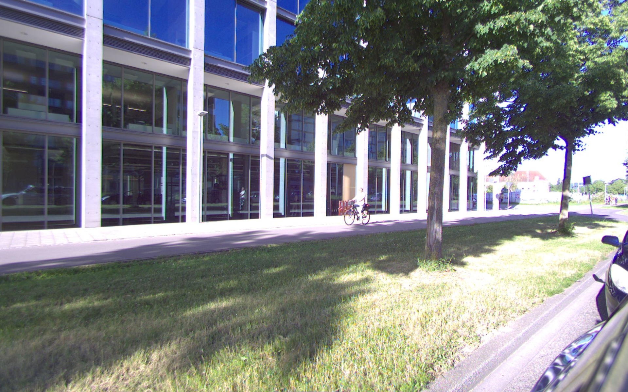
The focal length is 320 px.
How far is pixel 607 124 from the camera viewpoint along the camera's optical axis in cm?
1270

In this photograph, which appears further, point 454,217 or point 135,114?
point 135,114

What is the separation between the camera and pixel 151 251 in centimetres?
784

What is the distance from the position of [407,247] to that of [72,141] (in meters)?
13.1

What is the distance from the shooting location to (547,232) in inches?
522

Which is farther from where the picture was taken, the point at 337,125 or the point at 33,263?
the point at 337,125

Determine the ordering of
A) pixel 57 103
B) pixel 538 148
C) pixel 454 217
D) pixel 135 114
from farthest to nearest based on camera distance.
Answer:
pixel 135 114 > pixel 454 217 > pixel 538 148 > pixel 57 103

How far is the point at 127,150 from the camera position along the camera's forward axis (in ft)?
75.1

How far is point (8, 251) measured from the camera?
24.4ft

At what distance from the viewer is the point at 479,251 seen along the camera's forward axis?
8146 mm

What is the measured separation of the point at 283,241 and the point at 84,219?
7290 millimetres

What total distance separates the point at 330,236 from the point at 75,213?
11.4 meters

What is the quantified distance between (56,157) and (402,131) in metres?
24.2

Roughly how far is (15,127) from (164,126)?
6.06 m

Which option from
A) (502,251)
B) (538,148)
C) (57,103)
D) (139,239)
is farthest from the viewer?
(538,148)

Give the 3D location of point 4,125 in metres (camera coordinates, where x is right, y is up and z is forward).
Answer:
(-10.76, 2.27, 11.42)

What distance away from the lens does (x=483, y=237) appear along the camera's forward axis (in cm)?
1080

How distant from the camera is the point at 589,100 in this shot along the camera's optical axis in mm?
11987

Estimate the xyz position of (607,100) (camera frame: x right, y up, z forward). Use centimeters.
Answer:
(976, 289, 1065)

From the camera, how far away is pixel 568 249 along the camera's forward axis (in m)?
8.30

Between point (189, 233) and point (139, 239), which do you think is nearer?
point (139, 239)

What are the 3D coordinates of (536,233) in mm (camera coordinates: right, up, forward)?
(8757, -1515, 12542)

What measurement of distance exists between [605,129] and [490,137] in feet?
13.5
